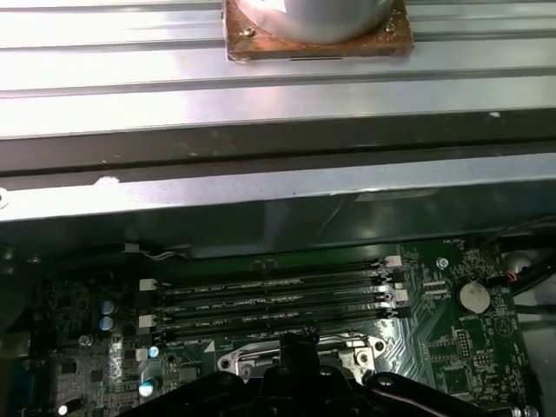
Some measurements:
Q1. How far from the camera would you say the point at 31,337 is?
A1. 18 cm

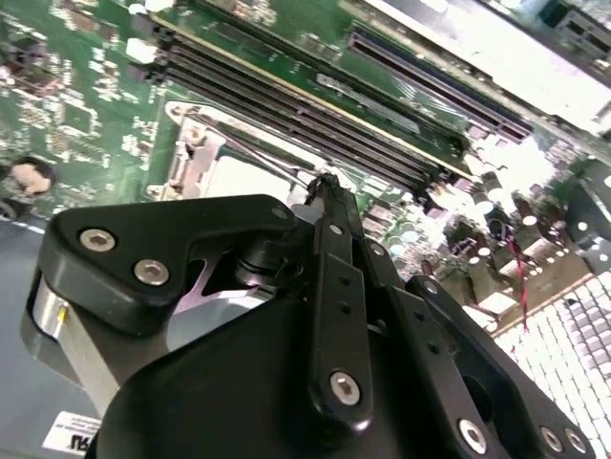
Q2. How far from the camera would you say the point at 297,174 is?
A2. 20 cm

